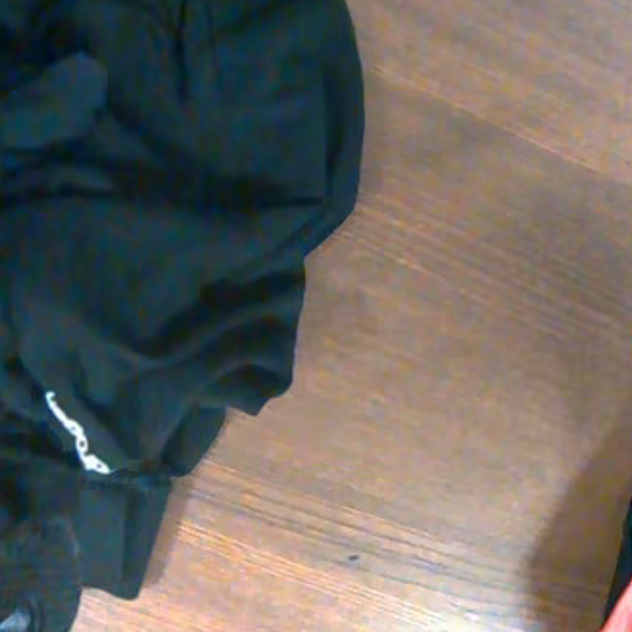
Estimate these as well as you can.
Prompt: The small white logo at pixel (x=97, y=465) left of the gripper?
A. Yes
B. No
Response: A

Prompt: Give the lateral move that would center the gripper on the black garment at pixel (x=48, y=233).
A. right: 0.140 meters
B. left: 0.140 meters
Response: B

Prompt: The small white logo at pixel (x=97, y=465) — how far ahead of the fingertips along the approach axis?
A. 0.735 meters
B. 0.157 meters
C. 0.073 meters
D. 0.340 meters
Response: B

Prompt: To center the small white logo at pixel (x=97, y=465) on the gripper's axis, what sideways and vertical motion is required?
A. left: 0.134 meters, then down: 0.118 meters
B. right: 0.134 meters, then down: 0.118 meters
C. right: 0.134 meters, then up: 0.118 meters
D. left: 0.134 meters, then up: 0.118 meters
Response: A

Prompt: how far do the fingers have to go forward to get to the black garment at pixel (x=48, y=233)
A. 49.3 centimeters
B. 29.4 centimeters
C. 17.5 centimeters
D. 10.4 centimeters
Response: C

